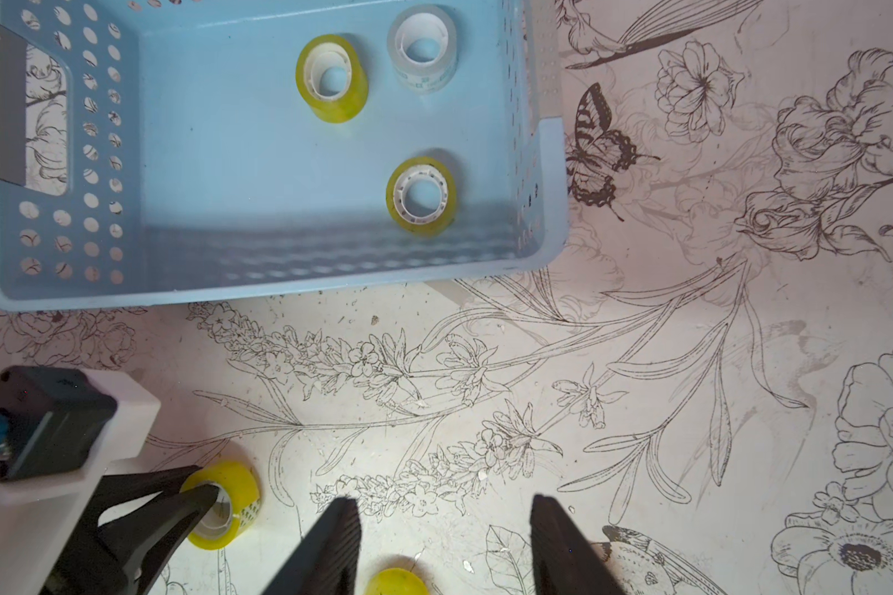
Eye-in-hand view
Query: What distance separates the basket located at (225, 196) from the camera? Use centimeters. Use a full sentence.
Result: The basket located at (225, 196) appears at a camera distance of 27.2 centimeters.
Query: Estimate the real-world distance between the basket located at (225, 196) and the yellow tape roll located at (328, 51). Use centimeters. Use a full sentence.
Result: A straight line from the basket located at (225, 196) to the yellow tape roll located at (328, 51) would be 12.0 centimeters long.
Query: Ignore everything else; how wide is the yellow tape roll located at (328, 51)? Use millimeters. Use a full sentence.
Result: The yellow tape roll located at (328, 51) is approximately 45 millimeters in width.
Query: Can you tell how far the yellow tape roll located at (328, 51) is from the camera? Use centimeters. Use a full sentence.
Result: The distance from the camera to the yellow tape roll located at (328, 51) is 25.4 centimeters.
